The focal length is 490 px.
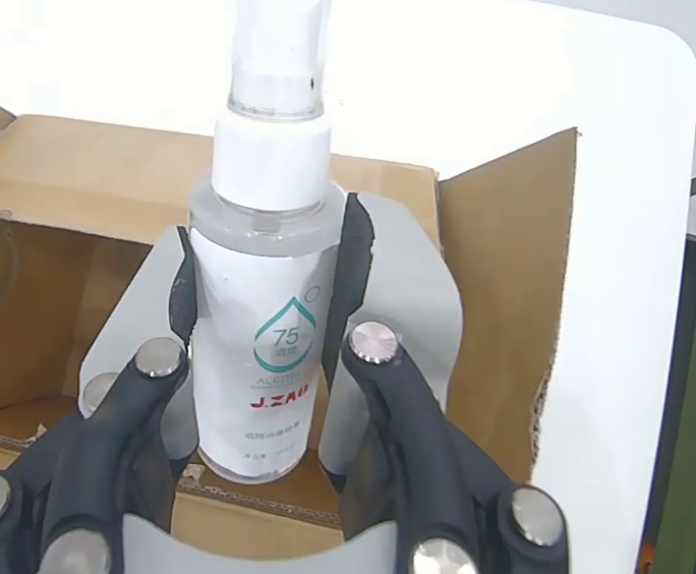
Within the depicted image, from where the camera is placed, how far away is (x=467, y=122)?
0.507 metres

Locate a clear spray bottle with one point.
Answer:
(268,228)

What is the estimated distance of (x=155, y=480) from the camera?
0.079 metres

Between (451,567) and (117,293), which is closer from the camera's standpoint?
(451,567)

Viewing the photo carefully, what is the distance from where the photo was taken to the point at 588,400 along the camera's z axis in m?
0.496

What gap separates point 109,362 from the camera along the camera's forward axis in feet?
0.281

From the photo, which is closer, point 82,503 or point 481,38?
point 82,503

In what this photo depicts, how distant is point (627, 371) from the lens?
0.500 metres

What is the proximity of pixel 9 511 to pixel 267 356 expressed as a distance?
0.213 feet

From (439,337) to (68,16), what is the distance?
0.609 metres

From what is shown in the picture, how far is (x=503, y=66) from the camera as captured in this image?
1.683 feet

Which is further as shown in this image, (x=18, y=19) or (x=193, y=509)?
(x=18, y=19)

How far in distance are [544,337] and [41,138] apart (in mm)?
334

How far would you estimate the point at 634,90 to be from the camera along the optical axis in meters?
0.521

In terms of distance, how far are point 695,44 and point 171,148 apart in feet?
4.553

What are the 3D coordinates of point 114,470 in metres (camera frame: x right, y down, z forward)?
(-0.034, 0.027, 0.068)

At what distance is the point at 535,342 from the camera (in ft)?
0.759

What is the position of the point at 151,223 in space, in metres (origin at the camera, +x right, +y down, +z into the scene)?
(-0.116, -0.034, 0.267)
